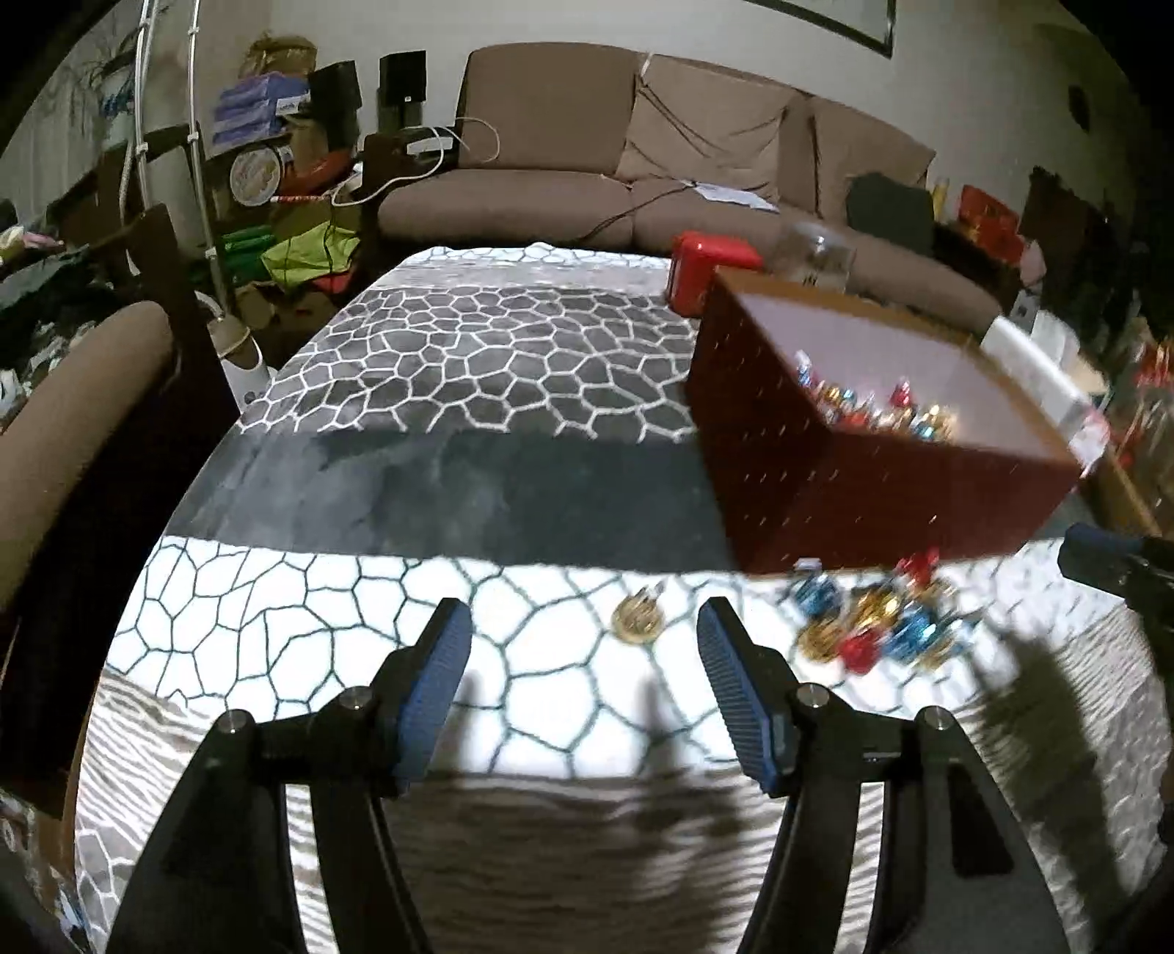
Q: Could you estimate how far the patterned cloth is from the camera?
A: 0.297 metres.
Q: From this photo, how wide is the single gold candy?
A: 0.022 metres.
